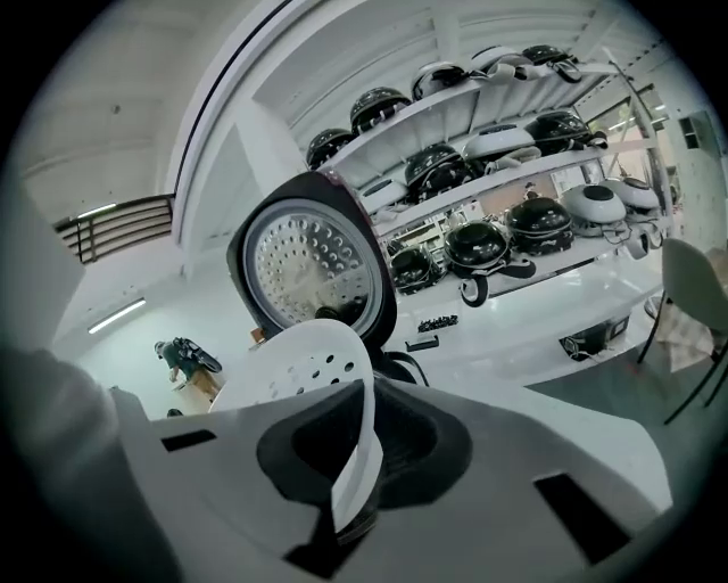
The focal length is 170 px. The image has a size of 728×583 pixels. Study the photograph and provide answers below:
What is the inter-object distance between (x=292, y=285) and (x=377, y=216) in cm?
63.7

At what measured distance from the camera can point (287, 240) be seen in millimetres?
223

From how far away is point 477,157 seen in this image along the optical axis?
1.861ft

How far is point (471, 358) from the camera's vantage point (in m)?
0.860

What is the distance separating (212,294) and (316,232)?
14.835ft

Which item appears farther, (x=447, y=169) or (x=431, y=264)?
(x=431, y=264)

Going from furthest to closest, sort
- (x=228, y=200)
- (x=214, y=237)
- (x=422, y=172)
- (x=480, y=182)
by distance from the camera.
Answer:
(x=214, y=237), (x=228, y=200), (x=422, y=172), (x=480, y=182)

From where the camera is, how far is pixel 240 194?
1.800 m

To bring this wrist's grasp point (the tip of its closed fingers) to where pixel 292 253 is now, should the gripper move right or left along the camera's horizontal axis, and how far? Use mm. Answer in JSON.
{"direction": "left", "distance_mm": 100}

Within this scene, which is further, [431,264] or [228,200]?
[228,200]

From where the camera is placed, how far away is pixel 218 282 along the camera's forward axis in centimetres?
330.3

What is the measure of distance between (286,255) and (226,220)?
10.106 ft

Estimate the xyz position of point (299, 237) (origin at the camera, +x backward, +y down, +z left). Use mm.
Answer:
(-216, -80, 91)

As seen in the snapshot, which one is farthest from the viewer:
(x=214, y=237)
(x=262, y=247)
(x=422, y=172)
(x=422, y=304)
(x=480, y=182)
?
(x=214, y=237)

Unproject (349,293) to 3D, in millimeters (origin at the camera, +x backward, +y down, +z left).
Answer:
(-242, -5, 25)

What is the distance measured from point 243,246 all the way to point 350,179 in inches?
42.71

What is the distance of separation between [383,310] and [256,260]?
21.7 centimetres

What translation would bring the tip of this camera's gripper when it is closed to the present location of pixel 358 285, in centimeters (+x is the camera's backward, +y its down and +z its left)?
(-12.4, -6.8, 0.5)

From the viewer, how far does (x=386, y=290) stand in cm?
21.5

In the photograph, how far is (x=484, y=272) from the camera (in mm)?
712

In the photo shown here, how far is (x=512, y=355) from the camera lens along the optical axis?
0.723m

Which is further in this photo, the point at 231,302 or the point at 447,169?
the point at 231,302

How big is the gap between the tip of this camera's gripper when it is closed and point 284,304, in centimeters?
22.6

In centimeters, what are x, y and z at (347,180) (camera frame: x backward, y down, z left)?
(-103.5, -78.7, 13.6)

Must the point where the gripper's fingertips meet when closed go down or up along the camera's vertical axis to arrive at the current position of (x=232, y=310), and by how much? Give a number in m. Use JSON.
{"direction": "down", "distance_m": 0.275}

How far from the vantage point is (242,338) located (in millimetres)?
3516

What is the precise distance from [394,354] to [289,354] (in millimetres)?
180
